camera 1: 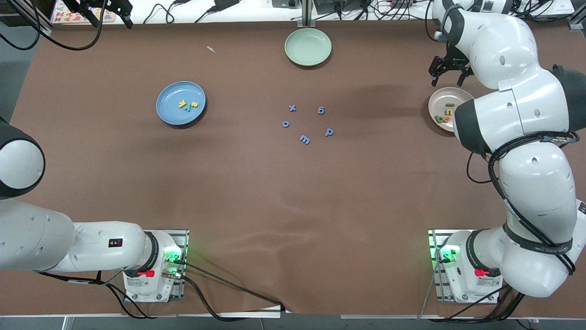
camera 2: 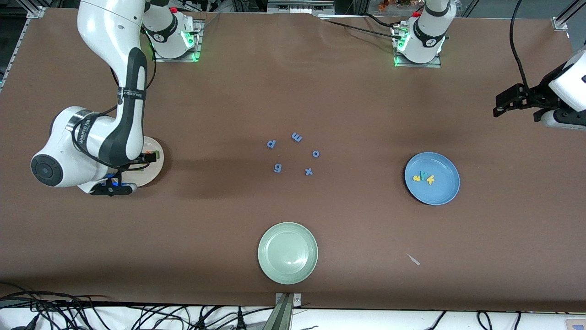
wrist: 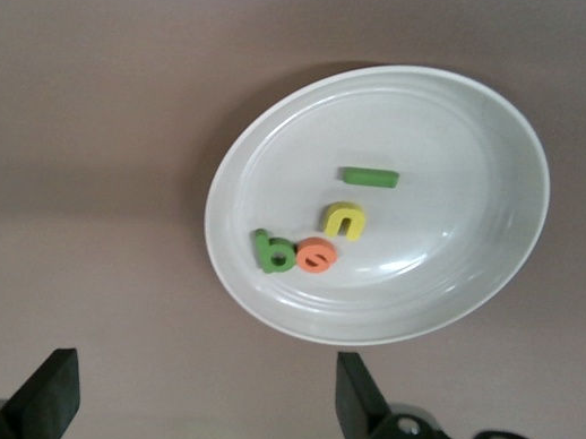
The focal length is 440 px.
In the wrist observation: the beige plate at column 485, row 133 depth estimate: 238 millimetres.
